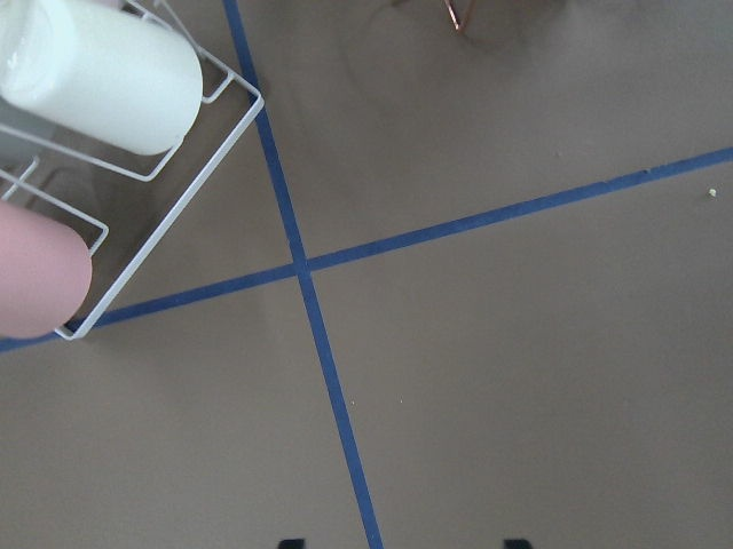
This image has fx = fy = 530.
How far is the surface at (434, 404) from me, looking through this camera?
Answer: Somewhere near 39.5 centimeters.
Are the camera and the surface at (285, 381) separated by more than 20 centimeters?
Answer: yes
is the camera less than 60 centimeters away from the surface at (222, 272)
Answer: yes
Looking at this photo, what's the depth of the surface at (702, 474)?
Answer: Depth: 39.2 centimeters.
